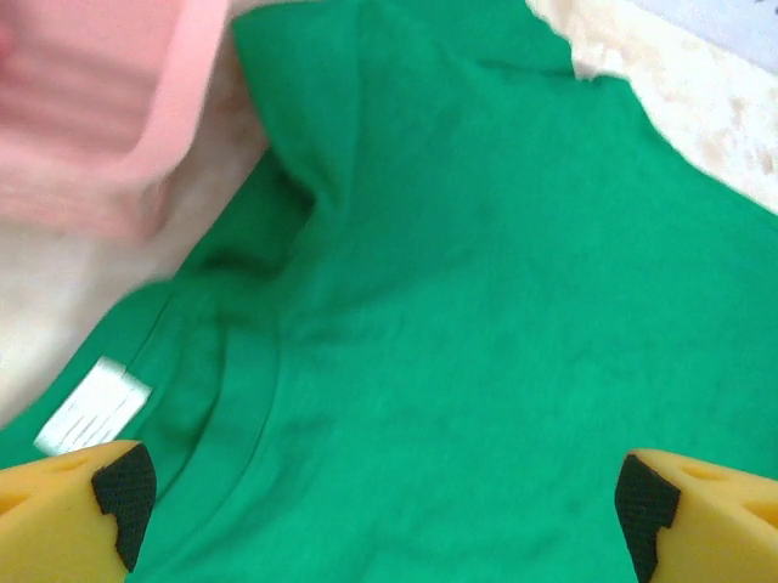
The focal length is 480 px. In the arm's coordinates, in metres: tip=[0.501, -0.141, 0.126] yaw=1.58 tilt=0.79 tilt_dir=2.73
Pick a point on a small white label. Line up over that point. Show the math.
Small white label: pixel (90, 408)
Where the gripper would land: (284, 442)
Error right in the picture ~ -0.069 m
Error up in the picture ~ 0.012 m
Picture right, in the arm's axes = (cos(yaw), sin(yaw)) = (cos(1.58), sin(1.58)) = (-0.009, 1.000)
Picture up, in the arm's axes = (-sin(yaw), cos(yaw)) = (-1.000, -0.009)
Move = error right * picture right + error up * picture up = -0.069 * (-0.009, 1.000) + 0.012 * (-1.000, -0.009) = (-0.011, -0.069) m
Goal = tip + move = (0.501, -0.141) + (-0.011, -0.069) = (0.490, -0.210) m
Distance to move = sqrt((-0.011)**2 + (-0.069)**2) = 0.070 m
Lined up before the move (within 0.02 m)? 0.070 >= 0.02, so no
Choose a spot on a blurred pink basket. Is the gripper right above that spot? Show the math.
Blurred pink basket: pixel (97, 109)
Where the gripper would land: (284, 442)
Error right in the picture ~ -0.083 m
Error up in the picture ~ 0.128 m
Picture right, in the arm's axes = (cos(yaw), sin(yaw)) = (cos(1.58), sin(1.58)) = (-0.009, 1.000)
Picture up, in the arm's axes = (-sin(yaw), cos(yaw)) = (-1.000, -0.009)
Move = error right * picture right + error up * picture up = -0.083 * (-0.009, 1.000) + 0.128 * (-1.000, -0.009) = (-0.127, -0.084) m
Goal = tip + move = (0.501, -0.141) + (-0.127, -0.084) = (0.374, -0.225) m
Distance to move = sqrt((-0.127)**2 + (-0.084)**2) = 0.152 m
Lined up (within 0.02 m)? 0.152 >= 0.02, so no
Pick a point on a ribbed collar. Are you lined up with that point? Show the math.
Ribbed collar: pixel (243, 413)
Where the gripper would land: (284, 442)
Error right in the picture ~ -0.017 m
Error up in the picture ~ 0.010 m
Picture right, in the arm's axes = (cos(yaw), sin(yaw)) = (cos(1.58), sin(1.58)) = (-0.009, 1.000)
Picture up, in the arm's axes = (-sin(yaw), cos(yaw)) = (-1.000, -0.009)
Move = error right * picture right + error up * picture up = -0.017 * (-0.009, 1.000) + 0.010 * (-1.000, -0.009) = (-0.010, -0.017) m
Goal = tip + move = (0.501, -0.141) + (-0.010, -0.017) = (0.491, -0.158) m
Distance to move = sqrt((-0.010)**2 + (-0.017)**2) = 0.01972 m
Lined up (within 0.02 m)? 0.01972 < 0.02, so yes
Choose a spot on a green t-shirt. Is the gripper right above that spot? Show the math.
Green t-shirt: pixel (486, 303)
Where the gripper would land: (284, 442)
Error right in the picture ~ 0.093 m
Error up in the picture ~ 0.063 m
Picture right, in the arm's axes = (cos(yaw), sin(yaw)) = (cos(1.58), sin(1.58)) = (-0.009, 1.000)
Picture up, in the arm's axes = (-sin(yaw), cos(yaw)) = (-1.000, -0.009)
Move = error right * picture right + error up * picture up = 0.093 * (-0.009, 1.000) + 0.063 * (-1.000, -0.009) = (-0.064, 0.092) m
Goal = tip + move = (0.501, -0.141) + (-0.064, 0.092) = (0.437, -0.049) m
Distance to move = sqrt((-0.064)**2 + 0.092**2) = 0.112 m
Lined up (within 0.02 m)? 0.112 >= 0.02, so no
